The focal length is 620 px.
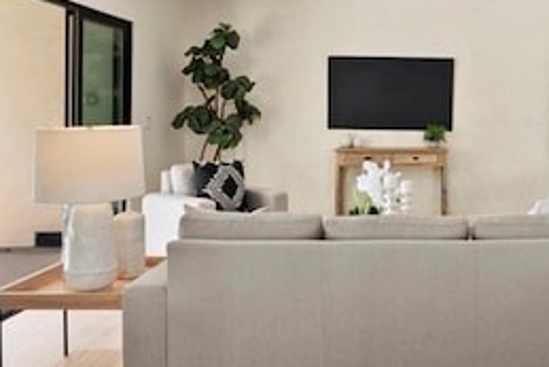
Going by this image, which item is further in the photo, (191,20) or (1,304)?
(191,20)

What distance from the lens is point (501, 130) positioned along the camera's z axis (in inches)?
266

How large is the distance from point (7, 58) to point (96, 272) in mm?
4134

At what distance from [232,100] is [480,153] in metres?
2.82

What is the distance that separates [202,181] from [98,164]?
229cm

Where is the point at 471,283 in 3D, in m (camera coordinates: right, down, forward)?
(0.78, 0.39, 2.42)

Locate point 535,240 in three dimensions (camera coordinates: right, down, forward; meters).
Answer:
(1.04, 0.23, 2.38)

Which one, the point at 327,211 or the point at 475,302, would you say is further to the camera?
the point at 327,211

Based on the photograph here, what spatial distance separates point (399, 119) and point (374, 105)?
34 cm

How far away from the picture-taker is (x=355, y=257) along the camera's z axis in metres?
2.49

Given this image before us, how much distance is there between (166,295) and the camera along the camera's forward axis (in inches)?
104

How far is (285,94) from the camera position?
7205 millimetres

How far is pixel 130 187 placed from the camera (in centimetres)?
276

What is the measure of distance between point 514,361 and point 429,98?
4806mm

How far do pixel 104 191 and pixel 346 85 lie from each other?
4728 millimetres

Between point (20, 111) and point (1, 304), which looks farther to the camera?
point (20, 111)

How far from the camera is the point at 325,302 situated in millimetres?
2529

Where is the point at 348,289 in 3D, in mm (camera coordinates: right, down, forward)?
(305, 407, 2506)

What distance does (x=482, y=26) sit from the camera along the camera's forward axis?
6646 mm

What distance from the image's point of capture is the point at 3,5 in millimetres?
6242

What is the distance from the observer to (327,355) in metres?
2.55
